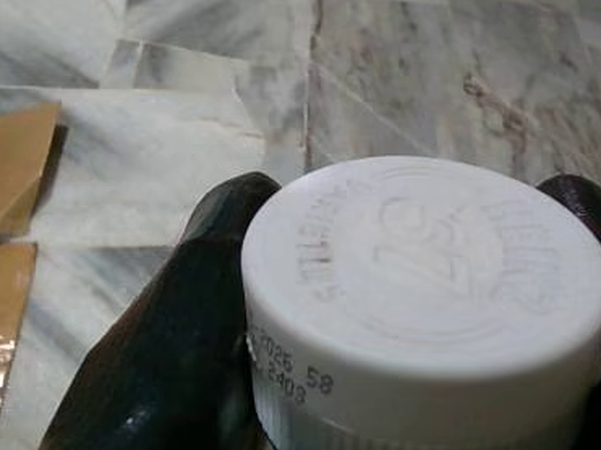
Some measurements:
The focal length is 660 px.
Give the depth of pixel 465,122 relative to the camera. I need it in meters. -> 1.171 m.
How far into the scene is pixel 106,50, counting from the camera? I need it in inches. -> 45.2 in.
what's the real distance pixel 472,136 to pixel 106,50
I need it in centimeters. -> 66.3 cm.
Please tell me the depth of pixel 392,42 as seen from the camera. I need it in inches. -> 49.9 in.
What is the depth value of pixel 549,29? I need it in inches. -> 54.0 in.
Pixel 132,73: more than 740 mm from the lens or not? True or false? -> True.
